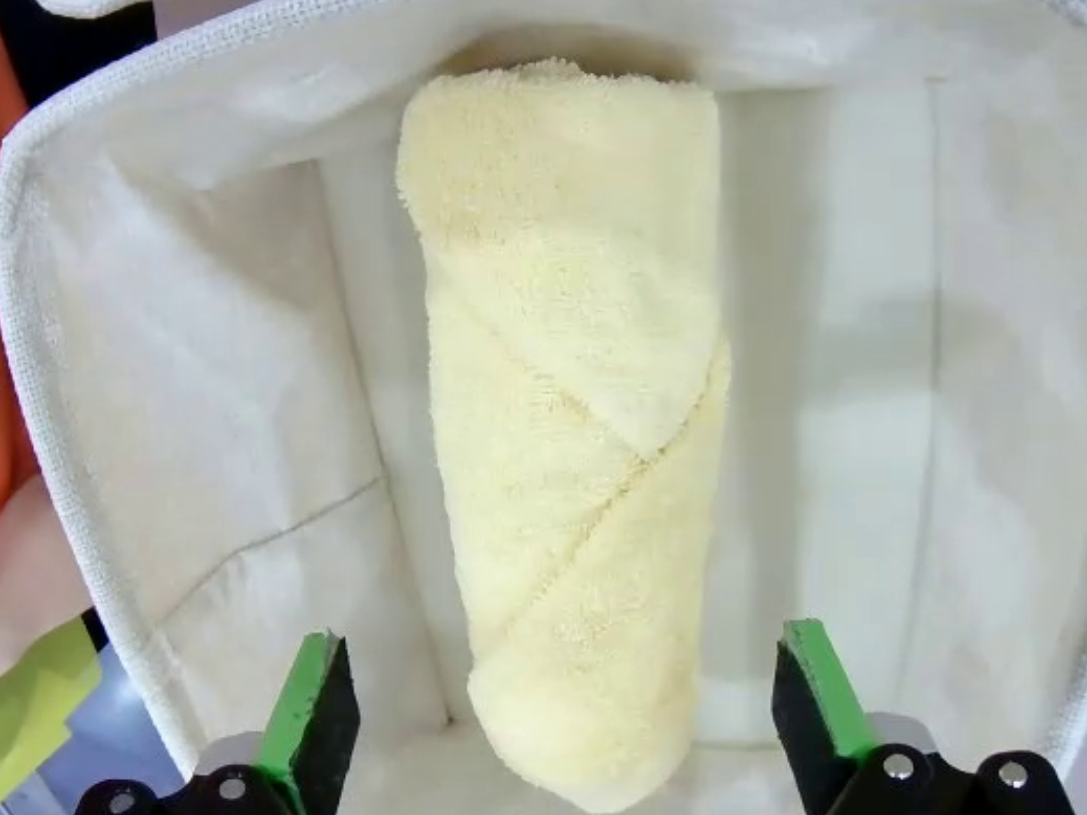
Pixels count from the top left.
[INFO] the pale yellow towel real width: 7.7 centimetres
